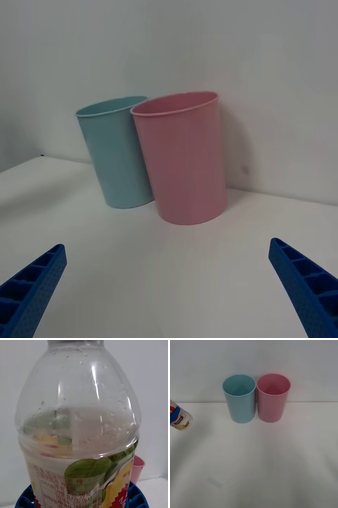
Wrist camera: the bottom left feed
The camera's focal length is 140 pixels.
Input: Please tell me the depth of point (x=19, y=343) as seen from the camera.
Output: 351 millimeters
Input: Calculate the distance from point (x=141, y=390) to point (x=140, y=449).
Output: 312 millimeters
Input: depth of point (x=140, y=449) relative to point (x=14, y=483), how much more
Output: 295 millimeters
